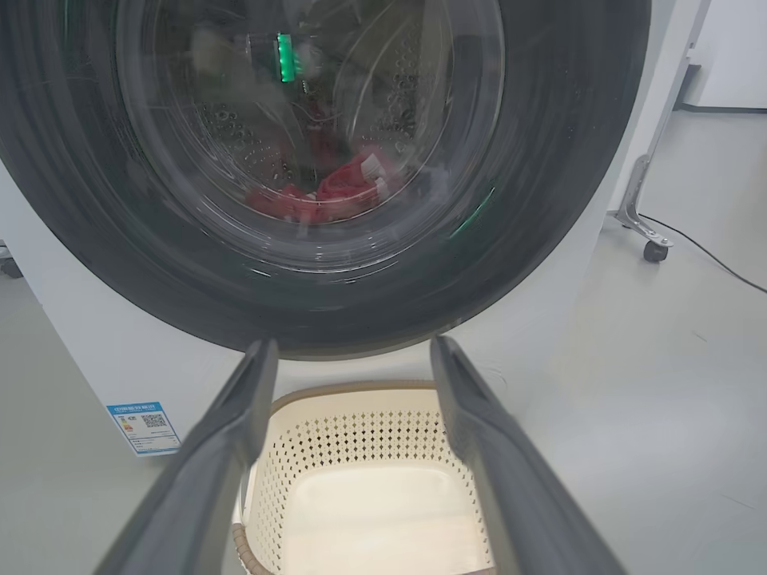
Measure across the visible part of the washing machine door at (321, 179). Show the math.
Real span ≈ 45.0 cm
Opposite edges: (13, 179), (602, 179)
Span in pixels = 602 - 13 = 589 px
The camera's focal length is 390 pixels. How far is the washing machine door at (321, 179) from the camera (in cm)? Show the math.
Distance from the camera = focal length * real span / span in pixels = 390 * 45.0 / 589 = 29.8 cm
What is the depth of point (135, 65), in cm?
28.9
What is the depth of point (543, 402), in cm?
64.5
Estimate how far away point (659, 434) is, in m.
0.589
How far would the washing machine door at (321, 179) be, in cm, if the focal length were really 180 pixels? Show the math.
Distance from the camera = focal length * real span / span in pixels = 180 * 45.0 / 589 = 13.8 cm
